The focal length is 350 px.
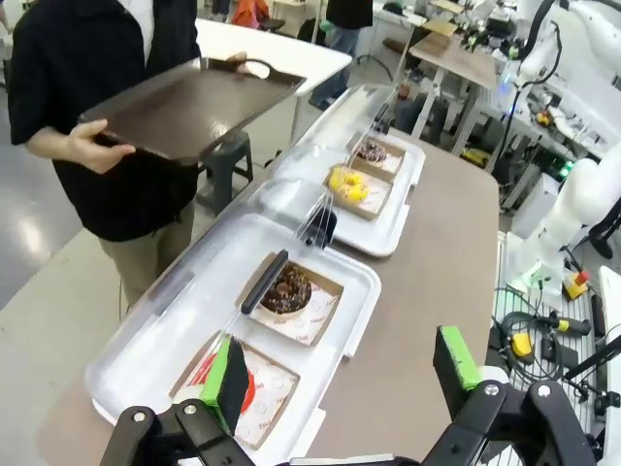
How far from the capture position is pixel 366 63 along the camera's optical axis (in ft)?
12.728

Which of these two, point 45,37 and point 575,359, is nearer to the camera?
point 45,37

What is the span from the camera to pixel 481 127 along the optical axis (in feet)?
8.392

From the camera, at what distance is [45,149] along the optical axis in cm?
44.9

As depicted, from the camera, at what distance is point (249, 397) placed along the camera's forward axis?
0.454 m

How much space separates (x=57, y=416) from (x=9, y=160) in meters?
2.494

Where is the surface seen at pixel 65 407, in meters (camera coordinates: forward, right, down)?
(0.388, -0.362, 0.253)

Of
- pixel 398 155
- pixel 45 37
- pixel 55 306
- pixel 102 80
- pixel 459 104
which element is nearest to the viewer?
pixel 45 37

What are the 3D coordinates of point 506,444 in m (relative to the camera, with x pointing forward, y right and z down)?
(0.586, 0.431, 0.451)

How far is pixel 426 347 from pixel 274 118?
7.954ft

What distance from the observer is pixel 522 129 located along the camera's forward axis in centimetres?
189.3

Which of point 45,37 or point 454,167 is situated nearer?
point 45,37

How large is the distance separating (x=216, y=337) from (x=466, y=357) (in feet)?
1.518

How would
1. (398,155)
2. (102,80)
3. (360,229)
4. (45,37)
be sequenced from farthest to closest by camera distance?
(398,155), (360,229), (102,80), (45,37)

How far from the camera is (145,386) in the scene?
443 mm

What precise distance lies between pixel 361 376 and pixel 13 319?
65.11 inches

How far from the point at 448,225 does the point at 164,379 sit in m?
0.690

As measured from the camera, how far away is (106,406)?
40.0 cm

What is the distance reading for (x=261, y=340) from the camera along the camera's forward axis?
20.84 inches

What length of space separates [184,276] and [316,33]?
11.535 ft

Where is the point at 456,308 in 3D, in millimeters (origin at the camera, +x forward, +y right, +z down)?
(645, 291, 140)

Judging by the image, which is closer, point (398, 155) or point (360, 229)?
point (360, 229)

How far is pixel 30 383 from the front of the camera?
106.1 cm
